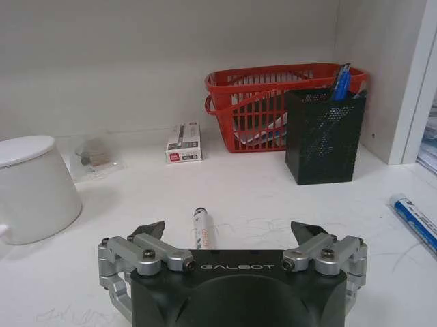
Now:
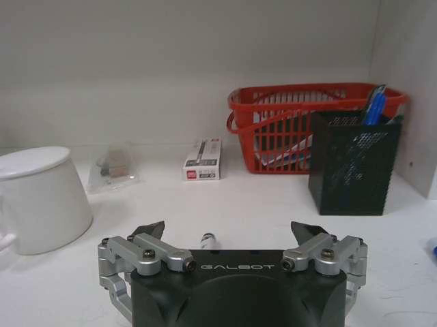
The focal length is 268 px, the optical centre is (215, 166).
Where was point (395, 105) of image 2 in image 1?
[358, 82]
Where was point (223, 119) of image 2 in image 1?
[201, 101]
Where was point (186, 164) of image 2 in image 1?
[168, 147]
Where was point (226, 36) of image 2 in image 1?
[197, 19]
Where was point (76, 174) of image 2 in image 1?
[62, 163]
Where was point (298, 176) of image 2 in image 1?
[275, 153]
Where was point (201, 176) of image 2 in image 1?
[183, 158]
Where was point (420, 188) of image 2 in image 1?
[382, 155]
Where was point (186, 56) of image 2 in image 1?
[158, 41]
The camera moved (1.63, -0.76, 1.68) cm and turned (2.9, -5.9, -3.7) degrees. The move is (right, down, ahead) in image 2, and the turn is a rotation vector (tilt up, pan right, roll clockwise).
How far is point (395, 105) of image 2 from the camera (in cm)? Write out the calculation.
Match in image 1: (358, 82)
Lens distortion: small
With the camera's turn undone = (358, 82) rotated by (-2.9, 5.9, 3.7) degrees = (398, 103)
Disparity in x = 398 - 395 = 3 px, too small to triangulate
Estimated depth ≈ 35.3 cm
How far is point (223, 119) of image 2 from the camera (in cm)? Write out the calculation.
Match in image 1: (201, 101)
Lens distortion: small
With the camera's turn undone = (201, 101) rotated by (-2.9, 5.9, 3.7) degrees = (232, 115)
Disparity in x = 232 - 223 = 9 px, too small to triangulate
Estimated depth ≈ 56.5 cm
